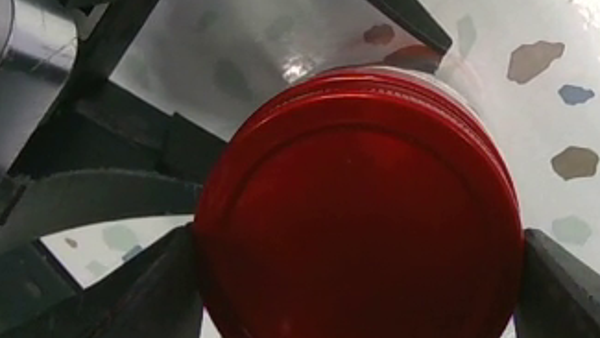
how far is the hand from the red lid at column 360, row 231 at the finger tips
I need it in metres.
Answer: roughly 0.021 m
